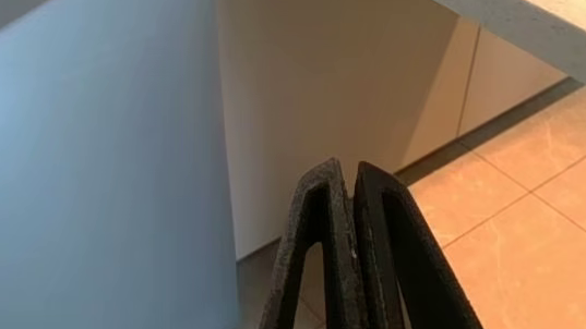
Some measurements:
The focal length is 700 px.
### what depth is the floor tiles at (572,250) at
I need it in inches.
56.6 inches

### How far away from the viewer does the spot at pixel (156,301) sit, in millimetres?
1097 millimetres

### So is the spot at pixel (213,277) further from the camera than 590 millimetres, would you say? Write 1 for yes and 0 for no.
1

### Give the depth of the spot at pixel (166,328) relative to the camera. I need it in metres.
1.154 metres

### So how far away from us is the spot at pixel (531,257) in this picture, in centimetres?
142.7 centimetres

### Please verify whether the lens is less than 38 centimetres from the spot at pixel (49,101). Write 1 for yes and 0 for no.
0

